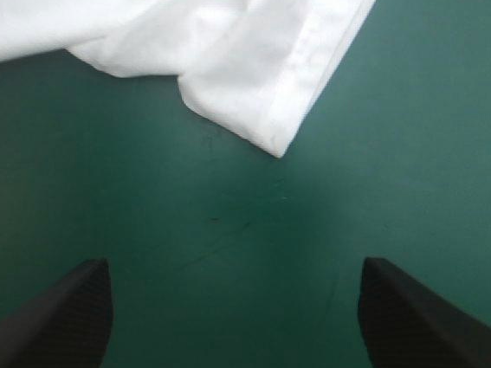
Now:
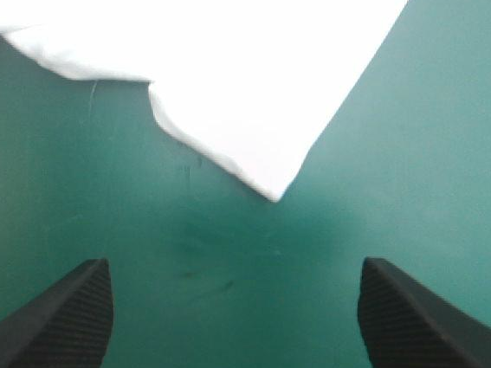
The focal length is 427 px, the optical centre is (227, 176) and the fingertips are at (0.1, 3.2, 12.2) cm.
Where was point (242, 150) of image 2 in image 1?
[252, 119]
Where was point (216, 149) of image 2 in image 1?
[231, 120]
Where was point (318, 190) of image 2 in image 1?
[314, 149]
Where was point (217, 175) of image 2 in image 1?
[233, 141]
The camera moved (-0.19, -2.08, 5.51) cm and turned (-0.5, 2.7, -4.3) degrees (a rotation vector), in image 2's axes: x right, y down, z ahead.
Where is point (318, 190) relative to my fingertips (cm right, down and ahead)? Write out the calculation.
In image 1: (314, 149)
Lens distortion: small
Corrected for the turn = (314, 149) rotated by (0.5, -2.7, 4.3) degrees = (295, 151)
Parallax in y = 151 - 190 = -39 px
Pixels from centre = 151 - 176 = -25 px
Depth = (focal length * move down - pixels from centre * move ahead) / parallax = (427 * (-2.08) - (-25) * 5.51) / (-39) = (-888.16 - (-137.75)) / (-39) = -750.41 / (-39) = 19.2 cm
Right of the camera = (x - centre x) * depth / focal length = (318 - 227) * 19.2 / 427 = 4.1 cm
Down from the camera = (y - centre y) * depth / focal length = (190 - 176) * 19.2 / 427 = 0.6 cm
Offset = (right, down, depth) - fingertips = (4.1, 0.6, 19.2) - (0.1, 3.2, 12.2) = (4.0, -2.6, 7.0) cm
Between the fingers? no
